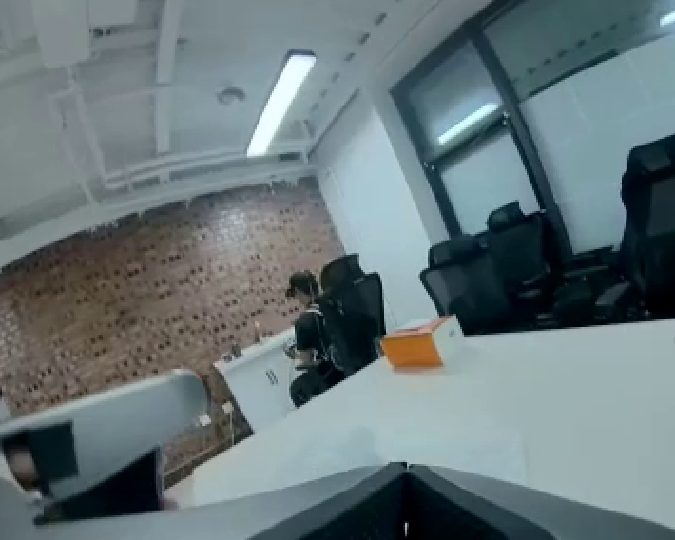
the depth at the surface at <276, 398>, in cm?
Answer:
About 234.5 centimetres.
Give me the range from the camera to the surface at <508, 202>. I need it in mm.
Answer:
About 1942 millimetres.
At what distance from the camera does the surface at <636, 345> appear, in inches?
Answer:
About 8.8 inches.
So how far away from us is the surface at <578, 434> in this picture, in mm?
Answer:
About 163 millimetres.
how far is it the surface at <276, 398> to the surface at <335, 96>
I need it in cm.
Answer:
About 284.0 centimetres.
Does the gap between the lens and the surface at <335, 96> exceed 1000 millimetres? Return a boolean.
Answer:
True
